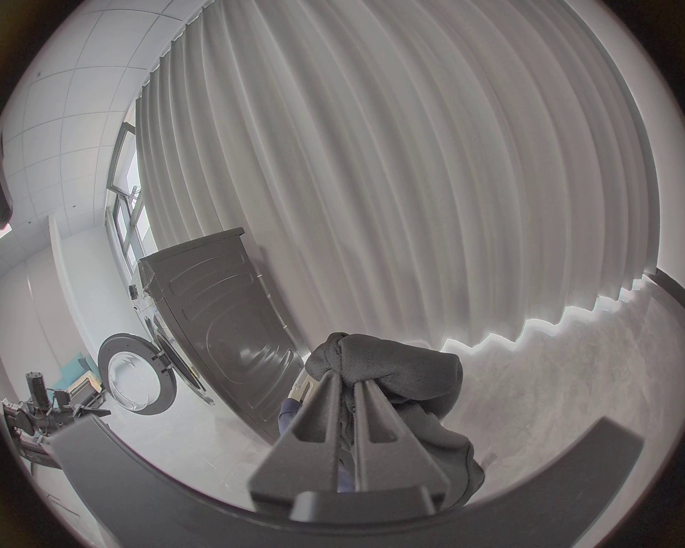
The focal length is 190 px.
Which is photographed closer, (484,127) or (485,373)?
(484,127)

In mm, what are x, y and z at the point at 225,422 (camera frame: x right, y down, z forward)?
(-635, 804, 720)

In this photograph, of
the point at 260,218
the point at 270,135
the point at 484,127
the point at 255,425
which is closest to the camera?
the point at 484,127

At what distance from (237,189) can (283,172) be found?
249mm

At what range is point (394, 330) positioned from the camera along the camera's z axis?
79.0 centimetres

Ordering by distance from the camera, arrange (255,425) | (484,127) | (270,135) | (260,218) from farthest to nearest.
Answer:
1. (260,218)
2. (270,135)
3. (255,425)
4. (484,127)

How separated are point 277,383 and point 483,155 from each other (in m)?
1.108

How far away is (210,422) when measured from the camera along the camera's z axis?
733 mm

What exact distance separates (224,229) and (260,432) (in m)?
0.911

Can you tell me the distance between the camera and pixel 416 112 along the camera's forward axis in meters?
0.454

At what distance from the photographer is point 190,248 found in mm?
468

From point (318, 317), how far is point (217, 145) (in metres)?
1.039

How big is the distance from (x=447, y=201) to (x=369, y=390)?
656 millimetres

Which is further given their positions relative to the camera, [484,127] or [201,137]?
[201,137]

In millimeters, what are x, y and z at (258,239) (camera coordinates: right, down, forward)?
(-389, -160, 800)

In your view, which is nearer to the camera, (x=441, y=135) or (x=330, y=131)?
(x=441, y=135)

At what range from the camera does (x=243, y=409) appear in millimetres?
487

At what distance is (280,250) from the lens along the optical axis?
84.6cm

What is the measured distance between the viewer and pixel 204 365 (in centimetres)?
42.8

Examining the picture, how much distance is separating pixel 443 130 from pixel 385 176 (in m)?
0.248

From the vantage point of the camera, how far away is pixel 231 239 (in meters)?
0.619

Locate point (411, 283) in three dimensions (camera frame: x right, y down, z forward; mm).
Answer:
(268, 36, 700)

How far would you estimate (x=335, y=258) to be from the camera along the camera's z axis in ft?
2.665
